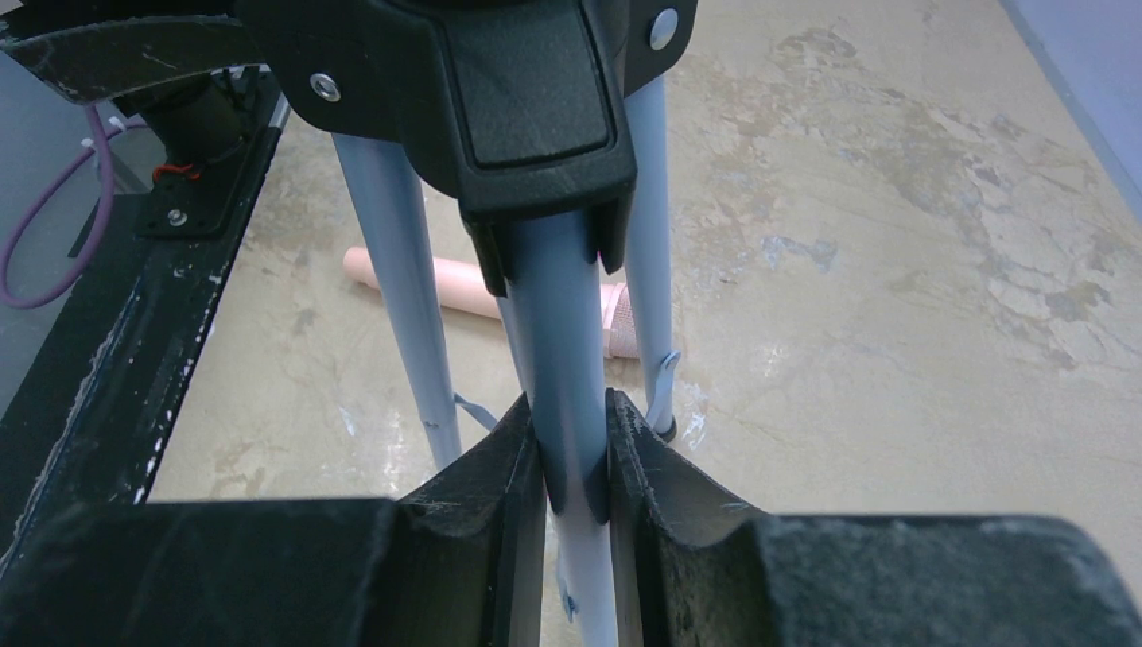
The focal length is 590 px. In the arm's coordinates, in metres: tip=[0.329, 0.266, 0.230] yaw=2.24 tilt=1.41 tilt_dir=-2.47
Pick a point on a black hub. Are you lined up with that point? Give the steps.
Black hub: pixel (539, 108)
Where the gripper would land if lowered vertically: (574, 435)
Offset right in the image ~ 0.000 m
Offset up in the image ~ 0.004 m
Image right, in the arm's axes = (cos(yaw), sin(yaw)) = (cos(2.24), sin(2.24)) = (-0.620, 0.784)
Image up, in the arm's axes = (-sin(yaw), cos(yaw)) = (-0.784, -0.620)
Move = offset right * image right + offset up * image up = 0.000 * (-0.620, 0.784) + 0.004 * (-0.784, -0.620) = (-0.003, -0.002) m
New position = tip + move = (0.329, 0.266) + (-0.003, -0.002) = (0.326, 0.264) m
Distance to move = sqrt((-0.003)**2 + (-0.002)**2) = 0.004 m
Lined up (within 0.02 m)? 0.004 < 0.02, so yes
